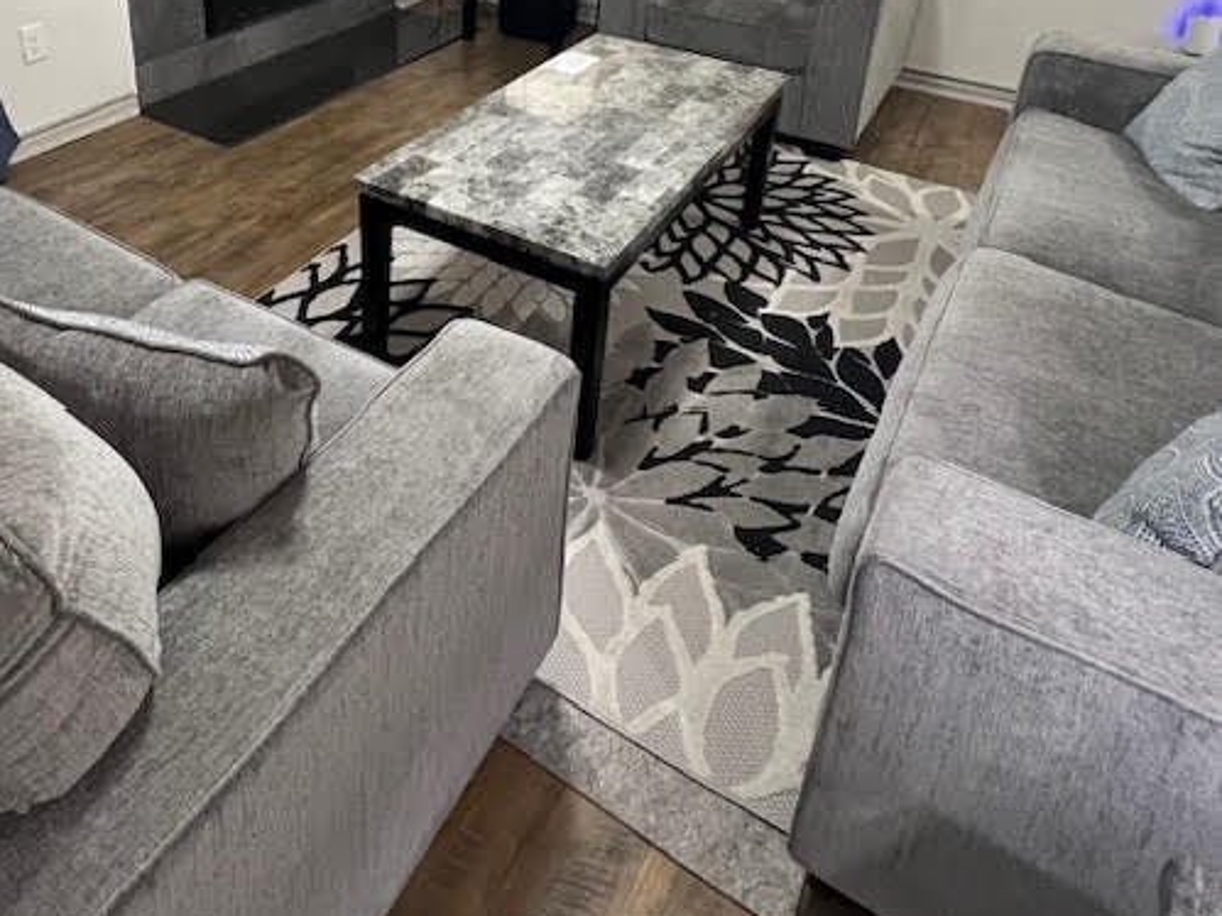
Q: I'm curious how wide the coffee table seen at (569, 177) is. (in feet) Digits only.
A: 3.3
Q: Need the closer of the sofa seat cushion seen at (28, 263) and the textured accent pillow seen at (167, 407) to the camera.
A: textured accent pillow
